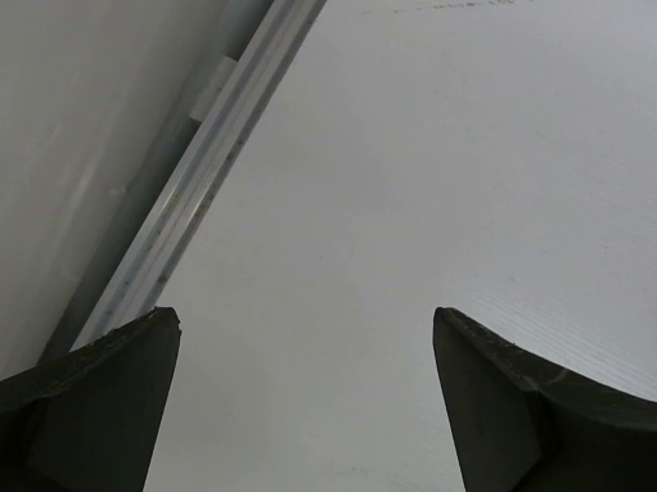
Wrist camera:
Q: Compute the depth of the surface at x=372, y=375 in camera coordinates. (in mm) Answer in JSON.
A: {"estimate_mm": 389}
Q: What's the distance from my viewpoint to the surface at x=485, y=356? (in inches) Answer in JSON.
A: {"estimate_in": 4.0}
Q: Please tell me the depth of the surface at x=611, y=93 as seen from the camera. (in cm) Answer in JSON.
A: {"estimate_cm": 43.8}
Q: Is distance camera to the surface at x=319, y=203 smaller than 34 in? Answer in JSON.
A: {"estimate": true}
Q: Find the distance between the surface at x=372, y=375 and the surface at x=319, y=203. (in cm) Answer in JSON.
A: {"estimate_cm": 14.6}
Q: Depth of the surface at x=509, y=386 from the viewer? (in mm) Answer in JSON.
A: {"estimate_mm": 87}
